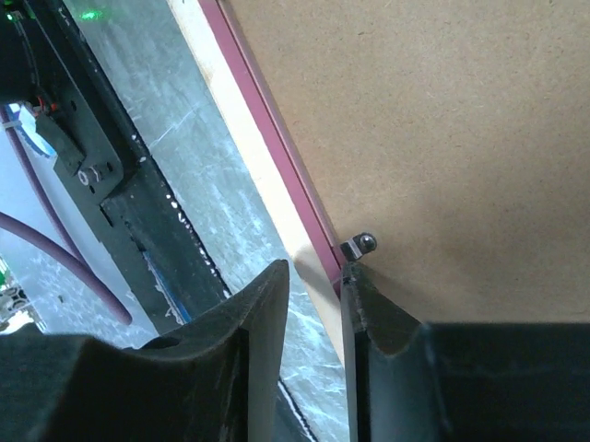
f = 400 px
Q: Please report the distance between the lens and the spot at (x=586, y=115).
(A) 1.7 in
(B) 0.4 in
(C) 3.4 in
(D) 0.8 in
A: C
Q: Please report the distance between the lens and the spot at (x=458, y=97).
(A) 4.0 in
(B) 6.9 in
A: A
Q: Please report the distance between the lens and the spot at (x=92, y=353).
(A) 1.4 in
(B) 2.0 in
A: A
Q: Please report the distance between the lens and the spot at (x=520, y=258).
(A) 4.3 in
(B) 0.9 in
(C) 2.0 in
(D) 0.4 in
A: A
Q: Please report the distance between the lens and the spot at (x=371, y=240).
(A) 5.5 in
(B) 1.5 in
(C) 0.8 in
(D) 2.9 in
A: A
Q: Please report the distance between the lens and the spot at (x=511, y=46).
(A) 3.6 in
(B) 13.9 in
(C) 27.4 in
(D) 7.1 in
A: A
